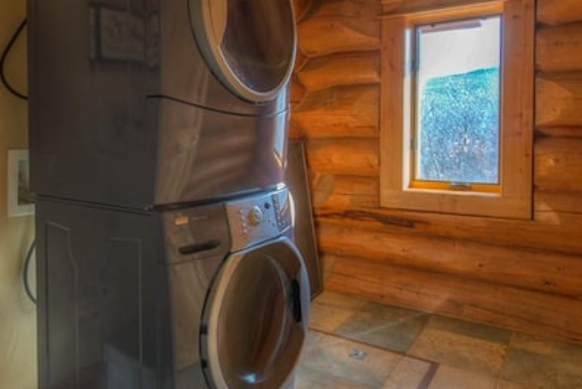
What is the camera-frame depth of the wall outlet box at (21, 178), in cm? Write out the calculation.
Opposite edges: (18, 149), (21, 216)
Actual span across the line of sight ≈ 22.8 cm
Apparent span = √((21 − 18)² + (216 − 149)²) = 67 px
Focal length ≈ 460 px
Distance from the camera = focal length × actual span / apparent span = 460 × 22.8 / 67 = 156.5 cm
